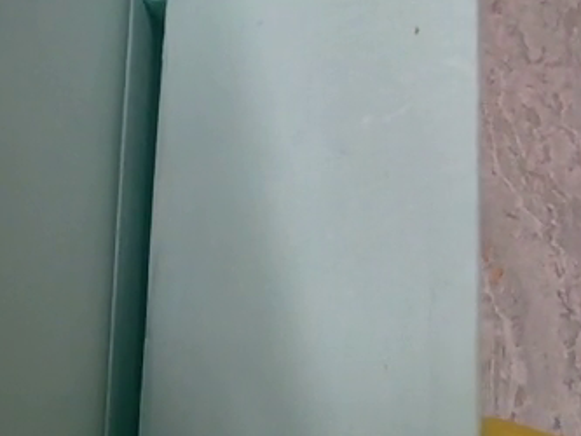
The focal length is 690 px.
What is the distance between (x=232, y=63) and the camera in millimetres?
81

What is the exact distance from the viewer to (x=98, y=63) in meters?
0.07

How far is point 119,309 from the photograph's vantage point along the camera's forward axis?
76mm

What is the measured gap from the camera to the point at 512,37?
0.603ft

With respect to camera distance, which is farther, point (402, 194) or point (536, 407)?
point (536, 407)

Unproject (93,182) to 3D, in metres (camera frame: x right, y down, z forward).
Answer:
(-0.020, -0.004, 0.068)

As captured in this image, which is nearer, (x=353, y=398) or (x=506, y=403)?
(x=353, y=398)

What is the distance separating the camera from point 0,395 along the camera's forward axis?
0.05m

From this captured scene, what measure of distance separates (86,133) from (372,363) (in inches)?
1.57

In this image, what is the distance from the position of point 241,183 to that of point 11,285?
0.107ft

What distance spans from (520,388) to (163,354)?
12.8cm

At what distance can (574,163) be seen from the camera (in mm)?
179

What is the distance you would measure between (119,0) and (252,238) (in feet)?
0.10

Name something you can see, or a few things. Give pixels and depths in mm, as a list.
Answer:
- paper box [309,267]: 79 mm

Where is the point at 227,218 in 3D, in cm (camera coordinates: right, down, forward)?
(-0.7, 0.0, 7.9)

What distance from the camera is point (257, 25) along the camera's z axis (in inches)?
3.21

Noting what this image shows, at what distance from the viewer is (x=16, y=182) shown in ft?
0.17
